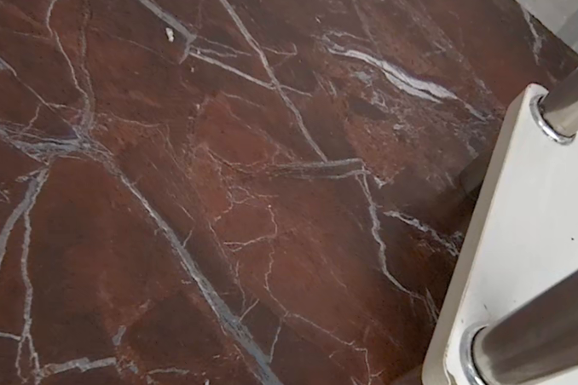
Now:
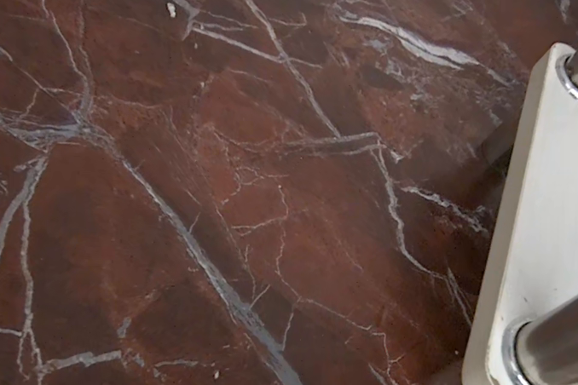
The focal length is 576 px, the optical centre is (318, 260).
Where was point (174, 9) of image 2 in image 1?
[172, 34]
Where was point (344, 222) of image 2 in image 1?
[330, 242]
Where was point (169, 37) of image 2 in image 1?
[167, 60]
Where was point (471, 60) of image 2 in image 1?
[449, 95]
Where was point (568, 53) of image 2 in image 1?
[541, 93]
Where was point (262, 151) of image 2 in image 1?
[254, 172]
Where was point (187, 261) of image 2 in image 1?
[181, 274]
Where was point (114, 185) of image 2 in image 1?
[112, 198]
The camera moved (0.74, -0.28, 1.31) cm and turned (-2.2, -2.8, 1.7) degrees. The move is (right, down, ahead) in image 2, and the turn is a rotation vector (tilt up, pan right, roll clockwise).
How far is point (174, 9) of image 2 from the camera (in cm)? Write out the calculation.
In image 1: (172, 34)
Lens distortion: small, but non-square pixels can throw off triangulation
Depth by eye: about 30.0 cm
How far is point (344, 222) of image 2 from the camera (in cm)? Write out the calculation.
In image 1: (330, 242)
Lens distortion: small
Corrected for the turn = (330, 242) rotated by (2.2, 2.8, -1.7) degrees = (357, 219)
Shift in x = 357 - 344 = 13 px
Pixels from centre = 357 - 318 = 39 px
Depth = (focal length * move right - pixels from centre * move ahead) / shift = (576 * 0.74 - 39 * 1.31) / 13 = (426.24 - 51.09) / 13 = 375.15 / 13 = 28.9 cm
